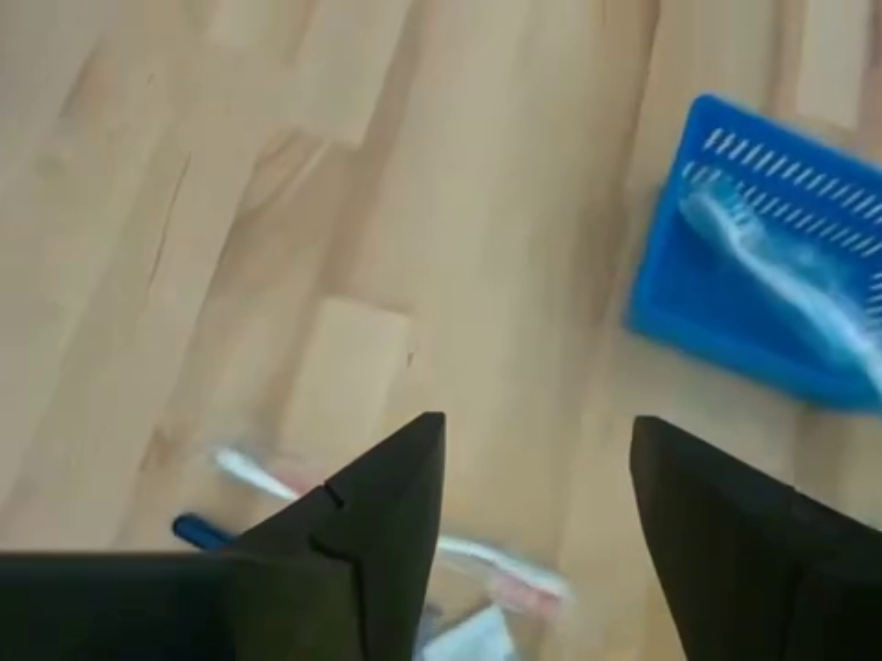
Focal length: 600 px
Need to align with the wrapped toothbrush at pixel (465, 559): what's my horizontal and vertical correction (mm)? Positive means right and down.
[-24, 130]
How far does the TCP still need to travel forward to reach the level of the wrapped toothbrush at pixel (465, 559) (mm)?
115
